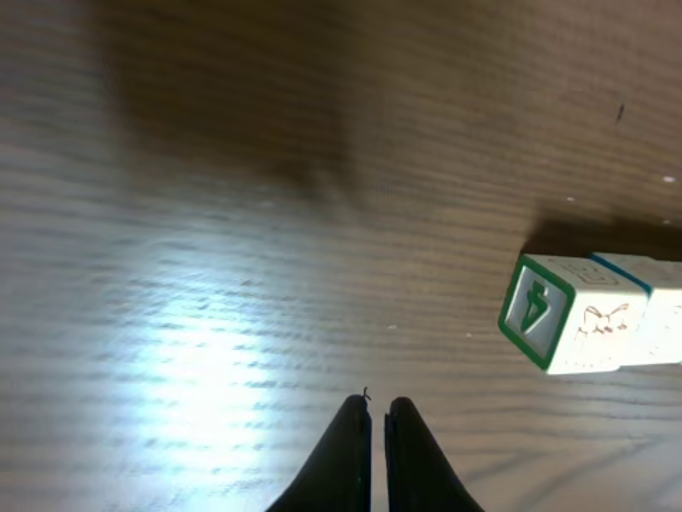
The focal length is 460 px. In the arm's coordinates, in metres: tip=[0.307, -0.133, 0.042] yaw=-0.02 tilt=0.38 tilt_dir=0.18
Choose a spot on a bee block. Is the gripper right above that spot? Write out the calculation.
Bee block: at (571, 312)
Going straight down, the gripper lands at: (313, 308)
Error right in the image ≈ 0.071 m
Error up in the image ≈ 0.001 m
Image right, in the arm's axes = (cos(yaw), sin(yaw)) = (cos(-0.02), sin(-0.02)) = (1.000, -0.020)
Image up, in the arm's axes = (-sin(yaw), cos(yaw)) = (0.020, 1.000)
Move = error right × image right + error up × image up = 0.071 × (1.000, -0.020) + 0.001 × (0.020, 1.000) = (0.071, 0.000) m
Goal = tip + move = (0.307, -0.133) + (0.071, 0.000) = (0.378, -0.133) m
Distance to move = √(0.071² + 0.000²) = 0.071 m
Lined up (within 0.02 m)? 0.071 ≥ 0.02, so no
